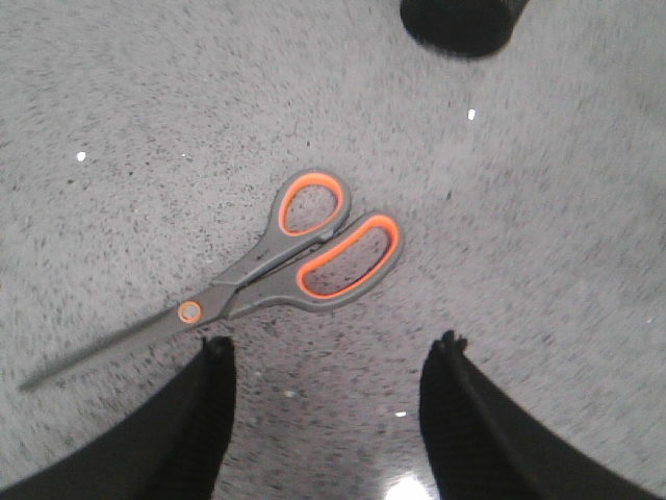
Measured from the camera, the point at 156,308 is 263 millimeters away.
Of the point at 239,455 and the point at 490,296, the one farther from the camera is the point at 490,296.
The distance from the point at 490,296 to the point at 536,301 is 26 millimeters.
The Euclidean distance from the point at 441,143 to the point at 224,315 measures 170 millimeters.
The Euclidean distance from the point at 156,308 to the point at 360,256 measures 111 millimeters.
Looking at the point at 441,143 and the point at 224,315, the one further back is the point at 441,143.
